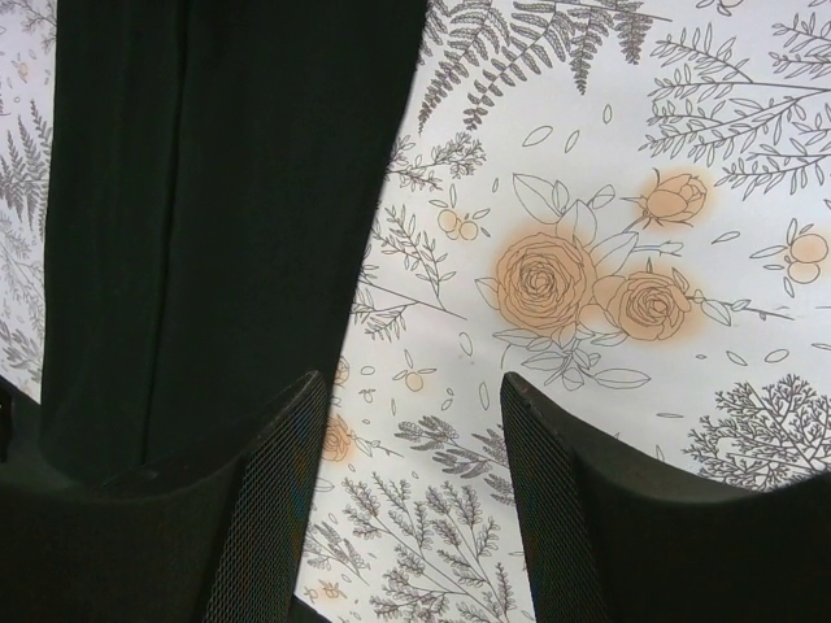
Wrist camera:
Q1. For alignment with the black cloth @ (226, 129), is a rightward move of the end effector required? Answer yes or no.
A1. No.

